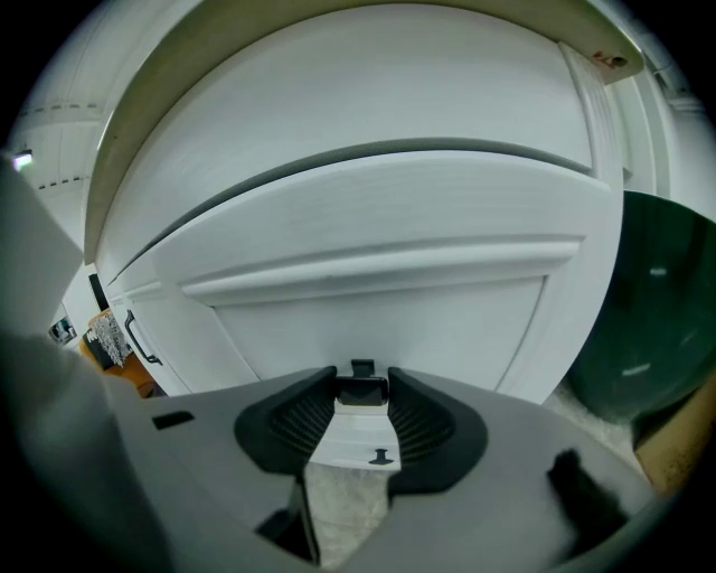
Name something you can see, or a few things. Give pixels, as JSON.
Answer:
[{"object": "slim black drawer handle", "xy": [360, 393]}]

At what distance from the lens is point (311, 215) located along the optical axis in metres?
0.065

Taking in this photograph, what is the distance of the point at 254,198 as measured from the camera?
6.3cm

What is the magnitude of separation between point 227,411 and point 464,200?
123mm

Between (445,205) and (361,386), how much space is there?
0.107 m

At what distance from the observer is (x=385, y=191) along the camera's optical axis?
0.188ft

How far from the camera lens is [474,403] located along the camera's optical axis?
0.183 feet

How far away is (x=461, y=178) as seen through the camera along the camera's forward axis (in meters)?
0.051

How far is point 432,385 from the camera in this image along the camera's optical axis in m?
0.078

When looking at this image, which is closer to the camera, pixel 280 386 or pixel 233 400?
pixel 233 400

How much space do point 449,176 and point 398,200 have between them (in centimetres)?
2.1

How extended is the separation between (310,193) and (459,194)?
0.188 ft

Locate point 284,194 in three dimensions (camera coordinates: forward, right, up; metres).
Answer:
(0.062, -0.031, 0.038)

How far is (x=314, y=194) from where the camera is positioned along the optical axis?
0.061m

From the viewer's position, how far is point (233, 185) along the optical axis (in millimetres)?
74

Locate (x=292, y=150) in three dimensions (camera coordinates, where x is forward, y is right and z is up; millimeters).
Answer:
(62, -31, 62)
